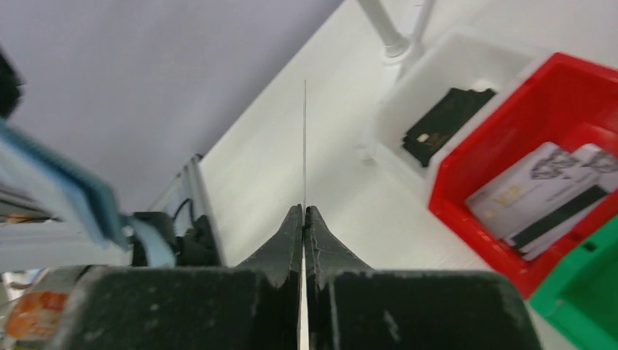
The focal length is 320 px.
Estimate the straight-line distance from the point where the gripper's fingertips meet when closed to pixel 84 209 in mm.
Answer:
123

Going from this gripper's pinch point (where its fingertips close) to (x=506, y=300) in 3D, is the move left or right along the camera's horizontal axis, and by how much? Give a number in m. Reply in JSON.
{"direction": "right", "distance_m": 0.022}

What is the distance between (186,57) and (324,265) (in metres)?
0.692

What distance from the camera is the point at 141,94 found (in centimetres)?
67.0

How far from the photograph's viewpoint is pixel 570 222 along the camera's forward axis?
279 millimetres

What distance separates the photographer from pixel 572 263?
0.702 feet

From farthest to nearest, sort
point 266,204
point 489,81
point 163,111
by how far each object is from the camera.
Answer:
point 163,111
point 266,204
point 489,81

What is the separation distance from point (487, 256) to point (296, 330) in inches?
10.98

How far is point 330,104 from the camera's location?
1.835 feet

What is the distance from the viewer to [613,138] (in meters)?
0.287

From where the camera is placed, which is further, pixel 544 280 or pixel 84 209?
pixel 544 280

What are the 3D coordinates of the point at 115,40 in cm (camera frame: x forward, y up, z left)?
(59.2, 25.7, 36.4)

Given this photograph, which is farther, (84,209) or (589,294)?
(589,294)

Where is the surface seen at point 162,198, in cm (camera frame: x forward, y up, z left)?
(81.6, -5.9, 37.5)

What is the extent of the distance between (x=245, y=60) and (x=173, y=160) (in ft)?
1.014

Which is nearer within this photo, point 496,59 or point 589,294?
point 589,294

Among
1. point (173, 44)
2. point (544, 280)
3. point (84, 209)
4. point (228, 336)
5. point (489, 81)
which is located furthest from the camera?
point (173, 44)

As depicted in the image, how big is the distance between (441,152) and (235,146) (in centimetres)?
49.3

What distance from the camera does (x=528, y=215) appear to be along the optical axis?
11.78 inches

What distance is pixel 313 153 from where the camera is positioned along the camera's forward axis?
53.4 cm

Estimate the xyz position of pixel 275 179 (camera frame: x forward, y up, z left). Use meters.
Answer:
(0.568, -0.007, 0.058)

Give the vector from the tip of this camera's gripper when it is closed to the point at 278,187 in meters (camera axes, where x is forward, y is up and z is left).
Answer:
(0.404, -0.004, 0.049)

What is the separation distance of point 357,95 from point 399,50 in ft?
0.315

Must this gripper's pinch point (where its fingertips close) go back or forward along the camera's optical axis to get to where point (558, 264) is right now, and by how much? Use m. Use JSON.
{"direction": "forward", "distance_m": 0.071}

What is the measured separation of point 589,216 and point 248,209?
47.6 centimetres

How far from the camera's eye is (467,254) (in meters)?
0.325

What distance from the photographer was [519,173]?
1.040ft
